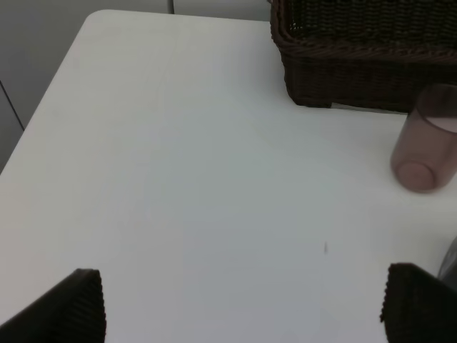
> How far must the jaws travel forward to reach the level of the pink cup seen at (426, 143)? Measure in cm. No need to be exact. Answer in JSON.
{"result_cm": 28}
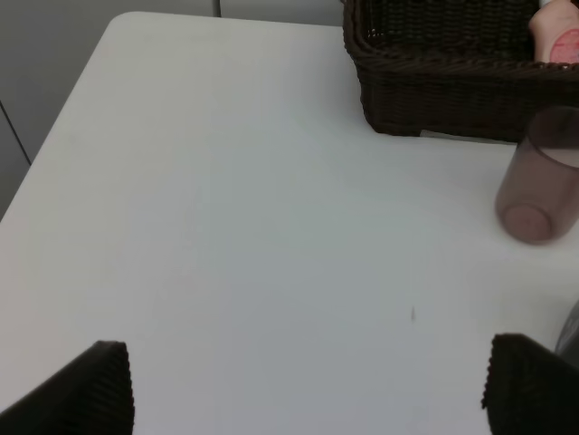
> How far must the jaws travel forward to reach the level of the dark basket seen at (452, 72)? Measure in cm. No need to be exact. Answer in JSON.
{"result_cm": 36}
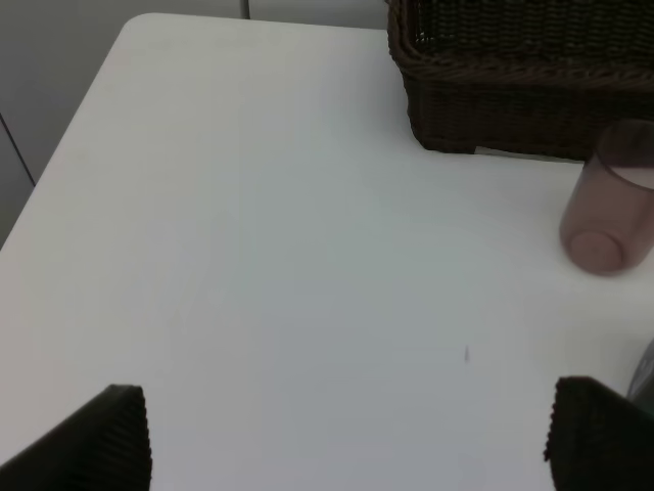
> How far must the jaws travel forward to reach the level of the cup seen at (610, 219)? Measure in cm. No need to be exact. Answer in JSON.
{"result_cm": 28}
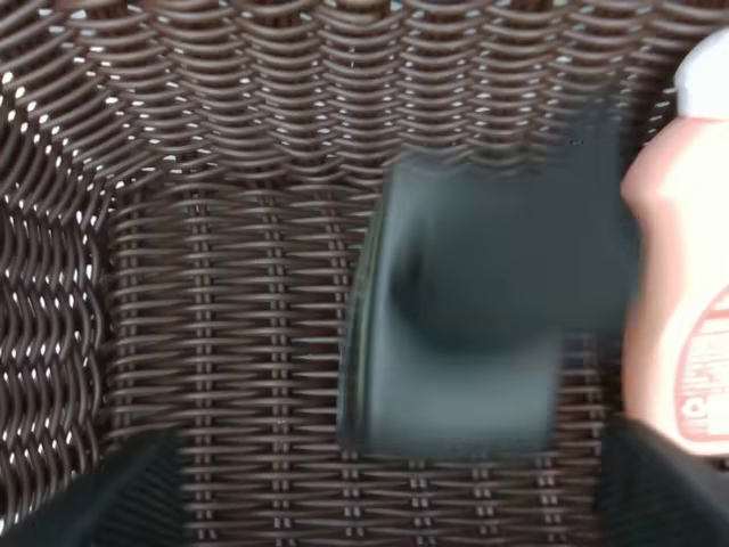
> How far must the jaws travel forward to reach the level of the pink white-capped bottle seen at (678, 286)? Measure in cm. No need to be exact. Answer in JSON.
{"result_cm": 5}
